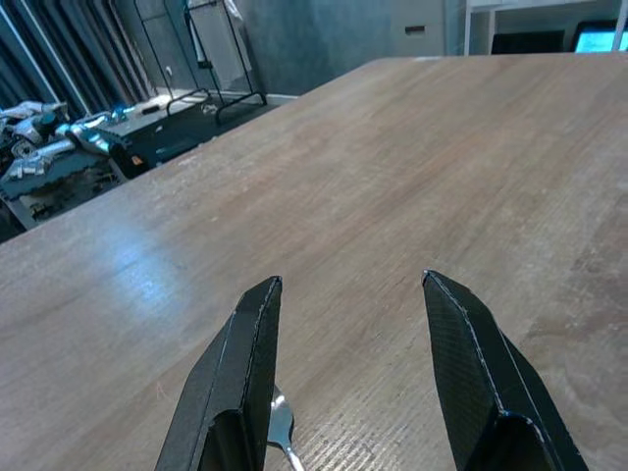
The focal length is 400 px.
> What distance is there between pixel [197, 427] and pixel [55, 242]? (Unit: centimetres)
52.5
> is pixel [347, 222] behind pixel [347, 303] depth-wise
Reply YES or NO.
YES
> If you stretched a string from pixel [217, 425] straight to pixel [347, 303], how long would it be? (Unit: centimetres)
21.7
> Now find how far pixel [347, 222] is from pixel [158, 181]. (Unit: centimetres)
34.5
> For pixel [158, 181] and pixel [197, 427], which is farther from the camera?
pixel [158, 181]
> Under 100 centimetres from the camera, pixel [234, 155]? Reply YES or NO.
YES
